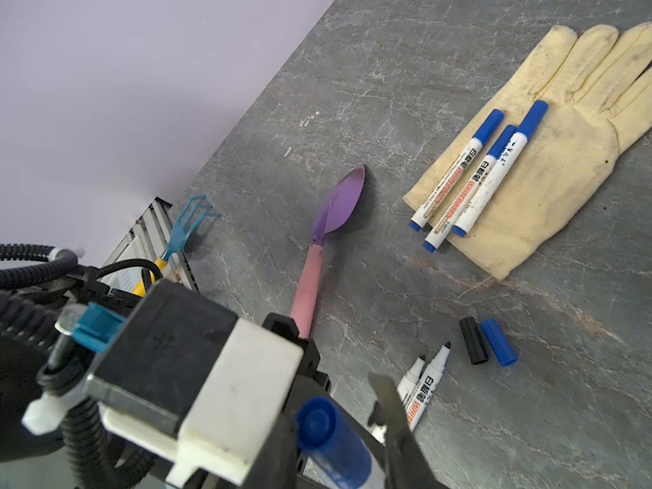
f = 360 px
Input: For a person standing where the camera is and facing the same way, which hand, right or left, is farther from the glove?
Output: Left
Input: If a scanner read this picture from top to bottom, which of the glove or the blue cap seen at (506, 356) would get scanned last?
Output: The blue cap
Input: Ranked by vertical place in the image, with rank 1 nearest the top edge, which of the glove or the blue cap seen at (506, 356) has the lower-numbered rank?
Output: The glove
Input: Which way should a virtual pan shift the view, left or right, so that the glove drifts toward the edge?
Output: Left
